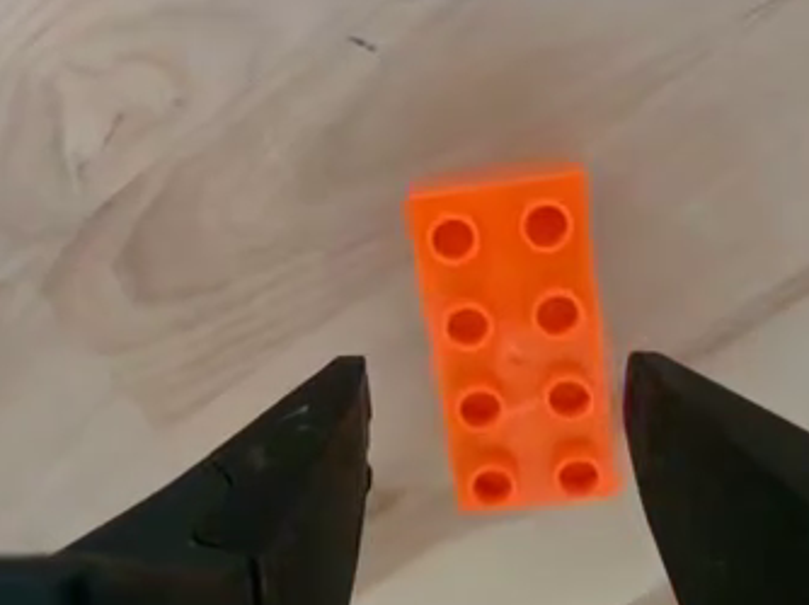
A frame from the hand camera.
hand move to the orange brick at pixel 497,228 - 1 mm right, then 20 mm up, then 14 mm forward
